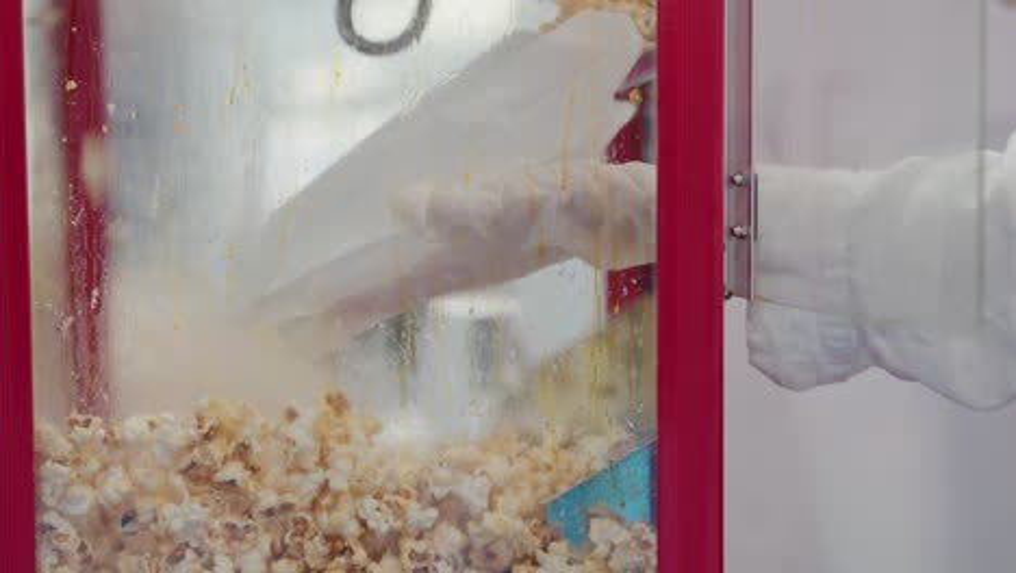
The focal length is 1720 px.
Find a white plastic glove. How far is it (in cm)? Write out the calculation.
Location: (502, 235)
Edges: (285, 326), (654, 183)
Size in the image = √((654 − 285)² + (326 − 183)²) = 396 px
Physical size ≈ 27.0 cm
Distance = focal length × physical size ÷ size in the image = 1720 × 27.0 ÷ 396 = 117.3 cm
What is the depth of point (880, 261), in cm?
120.5
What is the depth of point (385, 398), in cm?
117.3
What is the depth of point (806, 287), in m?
1.23
